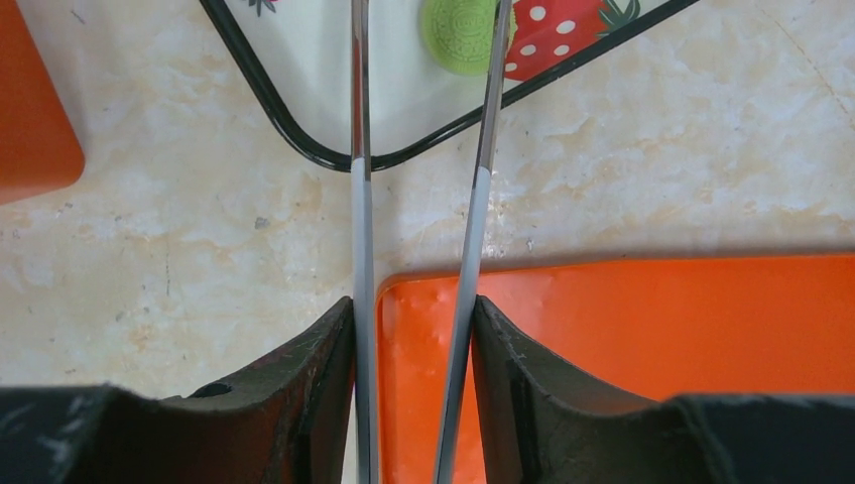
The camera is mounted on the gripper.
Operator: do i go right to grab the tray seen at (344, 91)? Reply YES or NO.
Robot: NO
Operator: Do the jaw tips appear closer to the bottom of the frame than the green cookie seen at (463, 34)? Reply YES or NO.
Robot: YES.
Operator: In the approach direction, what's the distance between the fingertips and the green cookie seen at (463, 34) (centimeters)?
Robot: 12 cm.
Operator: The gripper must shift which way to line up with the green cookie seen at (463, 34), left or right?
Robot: From what I can see, right.
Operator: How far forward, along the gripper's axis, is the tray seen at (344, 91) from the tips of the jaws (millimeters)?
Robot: 110 mm from the fingertips.
